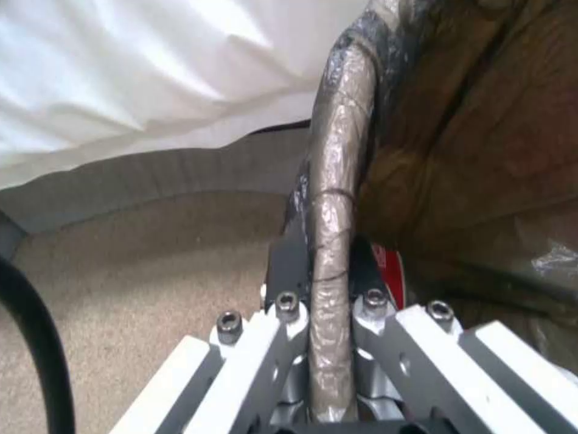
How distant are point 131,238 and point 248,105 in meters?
0.39

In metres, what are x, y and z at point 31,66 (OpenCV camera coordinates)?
(-0.242, -0.106, 0.276)

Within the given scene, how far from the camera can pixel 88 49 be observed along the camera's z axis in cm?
27.0

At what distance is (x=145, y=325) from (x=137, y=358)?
43 mm

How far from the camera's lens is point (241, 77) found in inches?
12.41

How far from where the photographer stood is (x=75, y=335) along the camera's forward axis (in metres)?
0.50

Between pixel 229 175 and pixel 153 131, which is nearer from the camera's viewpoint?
pixel 153 131

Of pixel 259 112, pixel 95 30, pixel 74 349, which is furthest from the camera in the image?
pixel 74 349

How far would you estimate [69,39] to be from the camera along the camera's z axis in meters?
0.26

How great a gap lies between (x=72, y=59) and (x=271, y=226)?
39.1 centimetres

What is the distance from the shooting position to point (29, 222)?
0.58 metres

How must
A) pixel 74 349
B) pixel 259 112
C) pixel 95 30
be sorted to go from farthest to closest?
1. pixel 74 349
2. pixel 259 112
3. pixel 95 30

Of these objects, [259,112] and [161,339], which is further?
[161,339]

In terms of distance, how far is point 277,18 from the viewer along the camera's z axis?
0.28 metres

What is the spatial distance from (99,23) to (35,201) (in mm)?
455

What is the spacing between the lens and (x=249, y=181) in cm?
60.9

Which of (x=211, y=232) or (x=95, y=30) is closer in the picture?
(x=95, y=30)

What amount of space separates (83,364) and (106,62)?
392 millimetres

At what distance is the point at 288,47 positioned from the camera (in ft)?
0.97

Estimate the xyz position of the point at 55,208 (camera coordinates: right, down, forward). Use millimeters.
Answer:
(-463, -13, 582)

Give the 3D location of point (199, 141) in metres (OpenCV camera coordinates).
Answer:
(-0.122, -0.077, 0.406)

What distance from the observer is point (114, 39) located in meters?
0.27

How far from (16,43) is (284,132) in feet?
1.16
